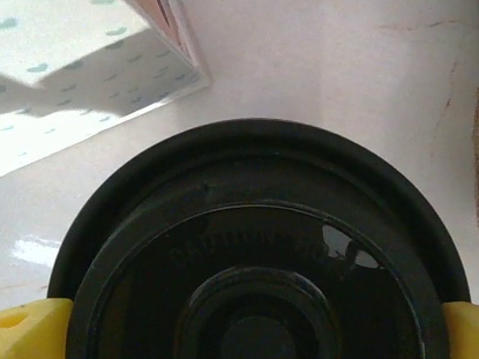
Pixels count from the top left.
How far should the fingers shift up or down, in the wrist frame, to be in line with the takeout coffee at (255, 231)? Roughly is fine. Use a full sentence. Viewed through the wrist-mounted camera, the takeout coffee at (255, 231) is displaced vertically from the gripper's boresight by 1 inch up.
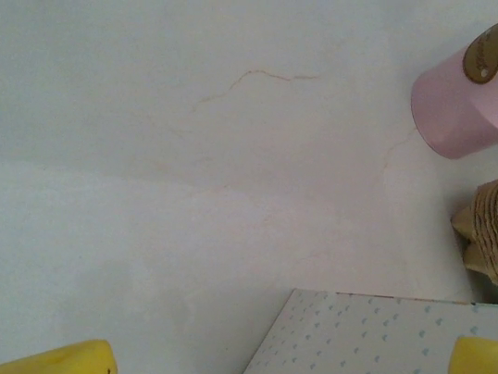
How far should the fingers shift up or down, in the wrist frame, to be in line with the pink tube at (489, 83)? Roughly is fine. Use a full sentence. Viewed through the wrist-mounted camera, the pink tube at (489, 83) is displaced vertically from the gripper's boresight by 2 inches up.
